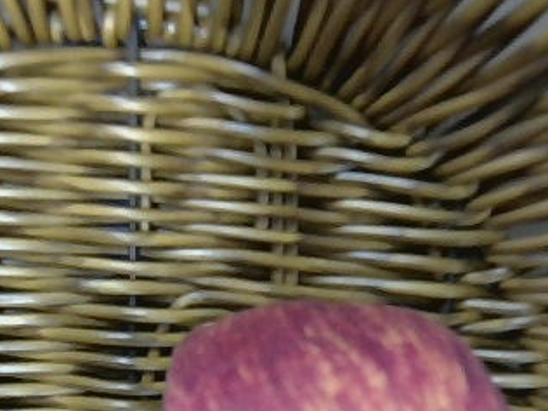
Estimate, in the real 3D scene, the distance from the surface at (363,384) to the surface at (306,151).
about 8.6 cm
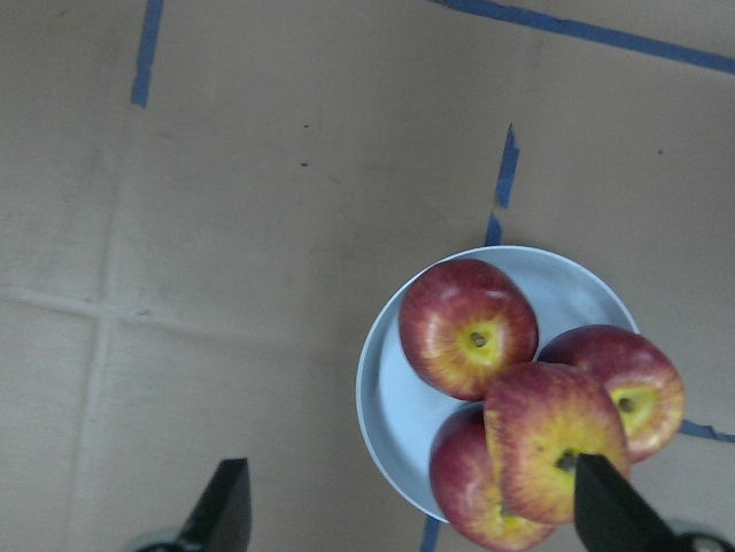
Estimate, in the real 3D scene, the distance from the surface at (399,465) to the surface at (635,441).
about 14.1 cm
